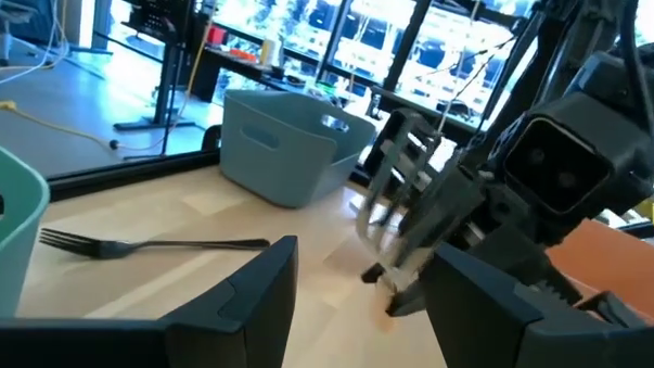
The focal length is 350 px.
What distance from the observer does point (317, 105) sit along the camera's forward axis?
27.67 inches

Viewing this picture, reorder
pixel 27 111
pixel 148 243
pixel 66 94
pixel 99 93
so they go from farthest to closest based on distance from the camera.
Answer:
pixel 99 93 → pixel 66 94 → pixel 27 111 → pixel 148 243

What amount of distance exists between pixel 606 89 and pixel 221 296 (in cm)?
23.7

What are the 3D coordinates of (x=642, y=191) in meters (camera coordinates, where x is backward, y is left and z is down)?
(-0.158, -0.142, 0.003)

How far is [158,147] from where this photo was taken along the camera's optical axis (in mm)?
2638

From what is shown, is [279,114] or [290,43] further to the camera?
[290,43]

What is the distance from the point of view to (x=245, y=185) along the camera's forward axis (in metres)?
0.506

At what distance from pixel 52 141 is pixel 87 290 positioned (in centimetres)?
252.6

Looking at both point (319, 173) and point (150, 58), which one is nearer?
point (319, 173)

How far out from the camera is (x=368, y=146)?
66.0 cm

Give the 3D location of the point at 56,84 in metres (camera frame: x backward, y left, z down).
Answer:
(-3.102, 2.415, -0.893)

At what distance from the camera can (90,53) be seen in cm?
379.6

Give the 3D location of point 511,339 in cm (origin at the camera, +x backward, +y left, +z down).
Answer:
(-6.1, -3.3, 2.7)

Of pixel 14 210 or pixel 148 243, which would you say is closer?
pixel 14 210

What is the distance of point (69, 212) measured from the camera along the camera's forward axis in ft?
1.107

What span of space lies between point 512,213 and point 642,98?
9.2 centimetres

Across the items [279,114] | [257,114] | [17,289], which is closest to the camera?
[17,289]

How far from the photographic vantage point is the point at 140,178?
1.419ft

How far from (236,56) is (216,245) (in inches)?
84.24

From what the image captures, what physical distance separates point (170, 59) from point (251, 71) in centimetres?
92.8

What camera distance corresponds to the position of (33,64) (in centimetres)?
332.9

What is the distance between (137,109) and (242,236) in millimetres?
3318

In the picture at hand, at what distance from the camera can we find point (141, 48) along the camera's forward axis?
11.996ft
